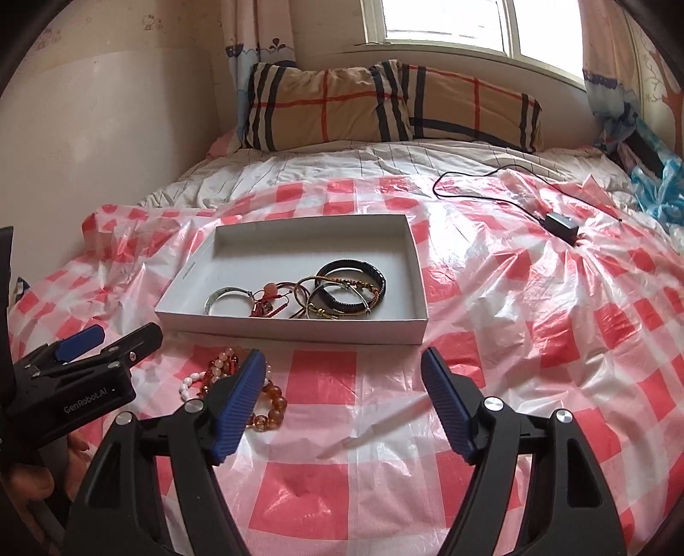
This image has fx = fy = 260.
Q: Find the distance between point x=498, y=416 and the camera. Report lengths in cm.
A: 6.2 centimeters
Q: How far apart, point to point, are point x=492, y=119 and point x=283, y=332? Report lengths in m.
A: 1.021 meters
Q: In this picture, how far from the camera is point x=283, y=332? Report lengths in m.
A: 0.235 meters
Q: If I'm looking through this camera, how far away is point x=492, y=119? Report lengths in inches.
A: 28.2 inches
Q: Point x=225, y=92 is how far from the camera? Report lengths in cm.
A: 93.7 centimeters
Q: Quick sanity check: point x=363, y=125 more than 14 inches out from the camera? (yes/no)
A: yes
